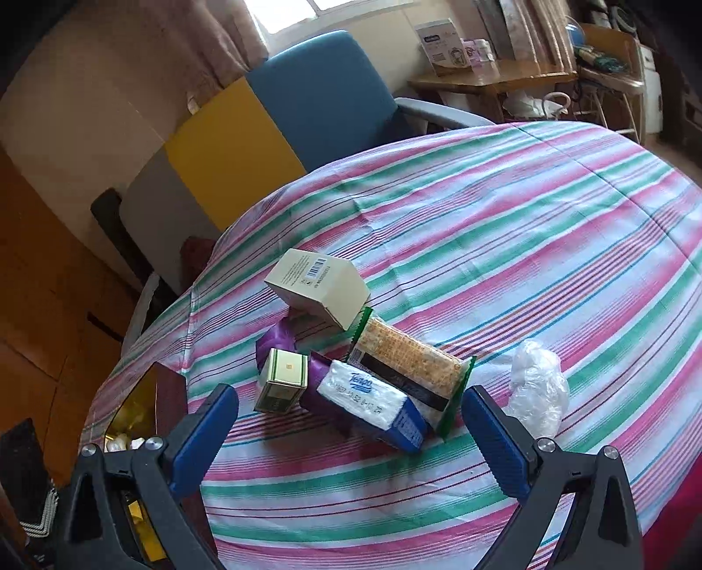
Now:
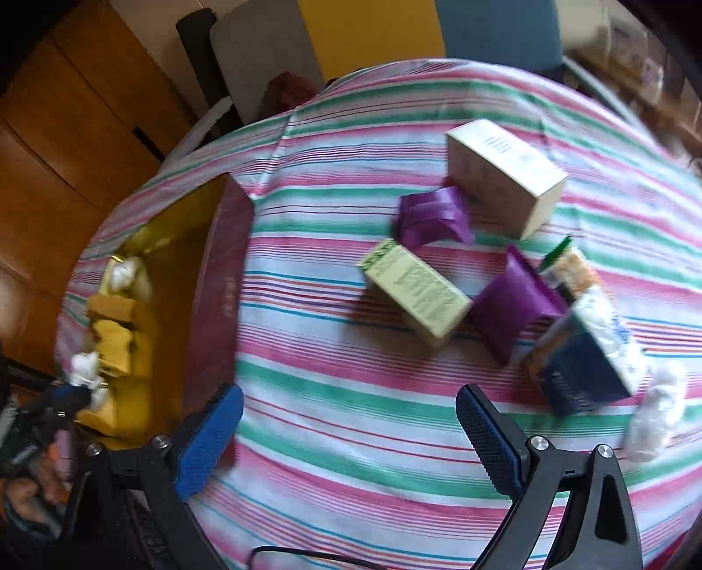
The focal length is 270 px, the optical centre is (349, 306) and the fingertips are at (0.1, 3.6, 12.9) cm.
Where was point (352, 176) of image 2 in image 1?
[234, 335]
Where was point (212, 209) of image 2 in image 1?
[154, 393]
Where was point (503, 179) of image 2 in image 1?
[303, 298]
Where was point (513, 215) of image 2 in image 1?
[328, 317]
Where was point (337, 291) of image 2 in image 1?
[241, 424]
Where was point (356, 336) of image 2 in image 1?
[257, 449]
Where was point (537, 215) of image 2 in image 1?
[339, 309]
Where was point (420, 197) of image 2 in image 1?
[263, 339]
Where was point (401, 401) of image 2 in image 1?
[293, 482]
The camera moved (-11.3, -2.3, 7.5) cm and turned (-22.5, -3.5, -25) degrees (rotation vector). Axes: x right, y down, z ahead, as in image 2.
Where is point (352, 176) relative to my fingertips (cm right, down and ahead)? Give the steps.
In image 1: (234, 335)
Lens distortion: too large to triangulate
Depth by eye ≈ 25.2 cm
Right of the camera ≈ 0.4 cm
Down from the camera ≈ -13.2 cm
From the fingertips = (right, down, depth) − fingertips = (0.4, -13.2, 25.2) − (0.1, 3.6, 12.9) = (0.3, -16.8, 12.3) cm
Would closing now pinch that exact spot? no
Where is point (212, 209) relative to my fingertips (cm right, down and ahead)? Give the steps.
In image 1: (154, 393)
Lens distortion: too large to triangulate
Depth by eye ≈ 27.7 cm
Right of the camera ≈ -16.3 cm
Down from the camera ≈ -11.6 cm
From the fingertips = (right, down, depth) − fingertips = (-16.3, -11.6, 27.7) − (0.1, 3.6, 12.9) = (-16.4, -15.2, 14.8) cm
Would closing now pinch that exact spot? no
